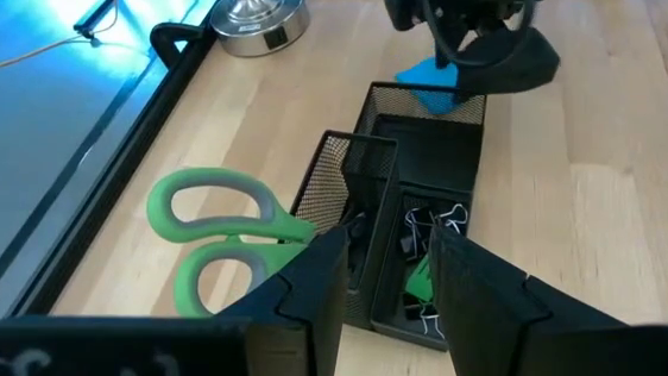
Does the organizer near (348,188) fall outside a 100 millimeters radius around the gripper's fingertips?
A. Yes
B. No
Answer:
A.
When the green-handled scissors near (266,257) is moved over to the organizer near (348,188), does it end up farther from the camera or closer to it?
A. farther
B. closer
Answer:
A.
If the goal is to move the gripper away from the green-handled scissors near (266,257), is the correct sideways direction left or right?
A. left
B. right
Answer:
B.
